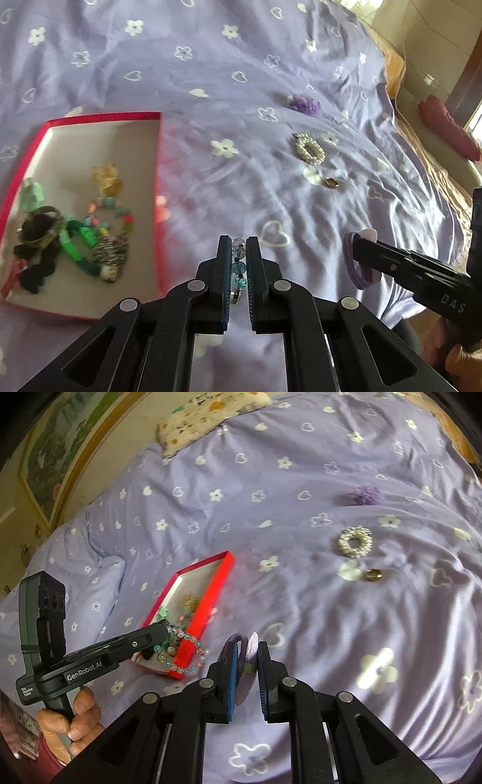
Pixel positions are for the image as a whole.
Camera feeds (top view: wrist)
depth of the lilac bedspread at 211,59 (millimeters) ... 461
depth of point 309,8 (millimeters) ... 491
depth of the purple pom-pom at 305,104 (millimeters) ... 459
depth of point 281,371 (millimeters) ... 145
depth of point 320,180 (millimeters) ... 346
